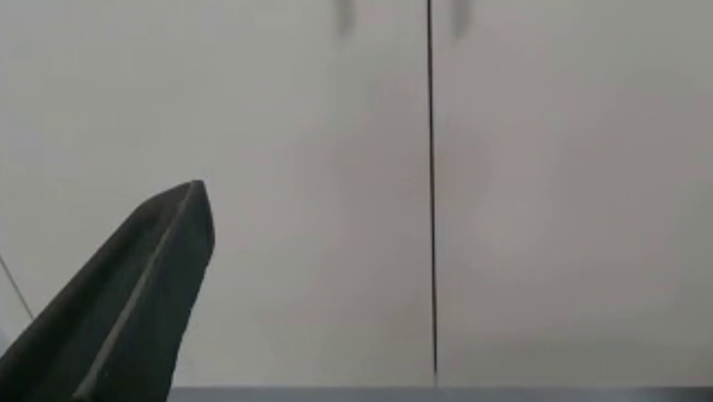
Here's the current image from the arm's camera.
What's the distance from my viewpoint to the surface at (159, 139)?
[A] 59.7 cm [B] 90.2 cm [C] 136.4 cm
[A]
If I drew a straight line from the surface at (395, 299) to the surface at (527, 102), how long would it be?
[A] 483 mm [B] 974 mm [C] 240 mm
[C]
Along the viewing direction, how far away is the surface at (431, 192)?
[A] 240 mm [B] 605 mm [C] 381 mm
[B]
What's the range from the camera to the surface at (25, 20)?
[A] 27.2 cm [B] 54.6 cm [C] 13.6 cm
[B]
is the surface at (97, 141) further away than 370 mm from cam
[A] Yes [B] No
[A]
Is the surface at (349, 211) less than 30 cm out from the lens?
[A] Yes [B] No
[B]
